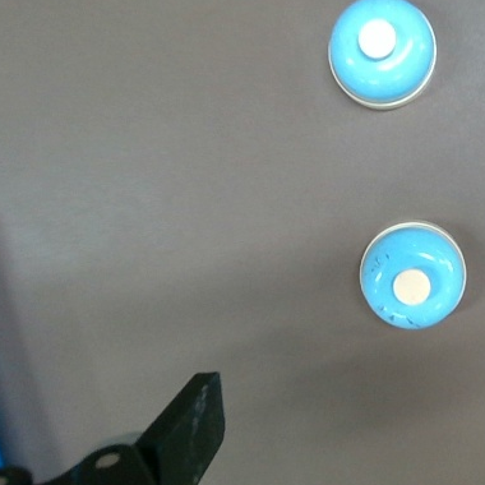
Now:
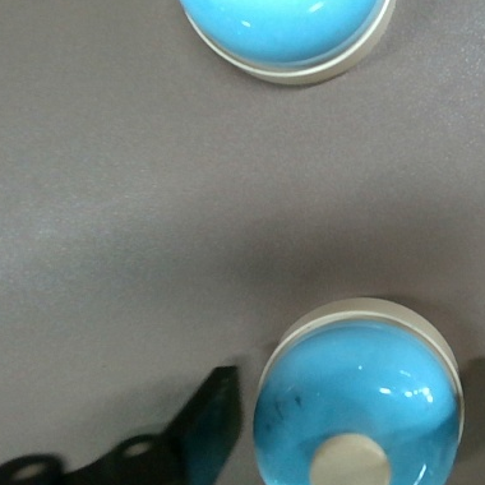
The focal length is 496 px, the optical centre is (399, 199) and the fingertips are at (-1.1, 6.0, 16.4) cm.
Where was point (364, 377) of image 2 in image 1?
[418, 249]
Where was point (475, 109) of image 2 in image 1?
[474, 122]
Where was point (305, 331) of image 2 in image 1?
[390, 230]
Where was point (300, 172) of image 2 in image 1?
[384, 154]
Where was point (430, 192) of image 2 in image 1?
[451, 165]
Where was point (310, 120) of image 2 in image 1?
[390, 127]
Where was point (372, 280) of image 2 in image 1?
[420, 209]
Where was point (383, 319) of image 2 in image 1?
[426, 228]
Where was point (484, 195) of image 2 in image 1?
[478, 167]
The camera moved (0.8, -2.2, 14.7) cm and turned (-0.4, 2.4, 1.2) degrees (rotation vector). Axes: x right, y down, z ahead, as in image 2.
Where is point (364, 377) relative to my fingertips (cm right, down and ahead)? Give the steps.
In image 1: (418, 249)
Lens distortion: small
Without the rotation = (418, 249) rotated by (0.4, -2.4, -1.2) degrees = (398, 245)
Shift in y = 245 - 377 = -132 px
Pixels from centre = 245 - 199 = 46 px
Depth = (focal length * move down - pixels from centre * move ahead) / shift = (496 * (-2.2) - 46 * 14.7) / (-132) = (-1091.2 - 676.2) / (-132) = -1767.4 / (-132) = 13.4 cm
Right of the camera = (x - centre x) * depth / focal length = (364 - 399) * 13.4 / 496 = -0.9 cm
Down from the camera = (y - centre y) * depth / focal length = (377 - 199) * 13.4 / 496 = 4.8 cm
Offset = (right, down, depth) - fingertips = (-0.9, 4.8, 13.4) - (-1.1, 6.0, 16.4) = (0.2, -1.2, -3.0) cm
Between the fingers? maybe
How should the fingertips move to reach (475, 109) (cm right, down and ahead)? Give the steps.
In image 1: (474, 122)
Lens distortion: small
Without the rotation = (474, 122) rotated by (0.4, -2.4, -1.2) degrees = (451, 118)
Shift in x = 451 - 475 = -24 px
Pixels from centre = 451 - 399 = 52 px
Depth = (focal length * move right - pixels from centre * move ahead) / shift = (496 * 0.8 - 52 * 14.7) / (-24) = (396.8 - 764.4) / (-24) = -367.6 / (-24) = 15.3 cm
Right of the camera = (x - centre x) * depth / focal length = (475 - 399) * 15.3 / 496 = 2.3 cm
Down from the camera = (y - centre y) * depth / focal length = (109 - 199) * 15.3 / 496 = -2.8 cm
Offset = (right, down, depth) - fingertips = (2.3, -2.8, 15.3) - (-1.1, 6.0, 16.4) = (3.4, -8.8, -1.1) cm
Between the fingers? no
